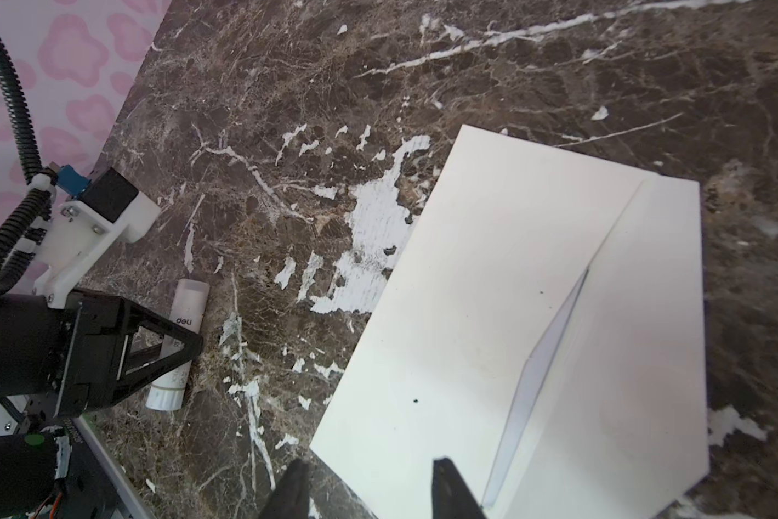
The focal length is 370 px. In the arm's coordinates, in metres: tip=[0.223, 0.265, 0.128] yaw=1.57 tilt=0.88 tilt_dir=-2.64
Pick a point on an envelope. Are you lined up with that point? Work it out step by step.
Envelope: pixel (526, 366)
Spot straight below the gripper: (479, 397)
Offset right in the picture ≈ 0.024 m
Offset up in the picture ≈ 0.015 m
Picture right, in the arm's axes = (cos(yaw), sin(yaw)) = (cos(1.57), sin(1.57)) = (0.001, 1.000)
Picture up, in the arm's axes = (-sin(yaw), cos(yaw)) = (-1.000, 0.001)
Move = offset right * picture right + offset up * picture up = 0.024 * (0.001, 1.000) + 0.015 * (-1.000, 0.001) = (-0.015, 0.024) m
New position = tip + move = (0.223, 0.265) + (-0.015, 0.024) = (0.208, 0.289) m
Distance to move = sqrt((-0.015)^2 + 0.024^2) = 0.028 m
Lined up (within 0.02 m)? 0.028 >= 0.02, so no
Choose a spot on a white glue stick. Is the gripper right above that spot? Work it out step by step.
White glue stick: pixel (189, 298)
Spot straight below the gripper: (479, 397)
Offset right in the picture ≈ -0.242 m
Offset up in the picture ≈ 0.064 m
Picture right, in the arm's axes = (cos(yaw), sin(yaw)) = (cos(1.57), sin(1.57)) = (0.001, 1.000)
Picture up, in the arm's axes = (-sin(yaw), cos(yaw)) = (-1.000, 0.001)
Move = offset right * picture right + offset up * picture up = -0.242 * (0.001, 1.000) + 0.064 * (-1.000, 0.001) = (-0.064, -0.242) m
New position = tip + move = (0.223, 0.265) + (-0.064, -0.242) = (0.159, 0.023) m
Distance to move = sqrt((-0.064)^2 + (-0.242)^2) = 0.250 m
Lined up (within 0.02 m)? 0.250 >= 0.02, so no
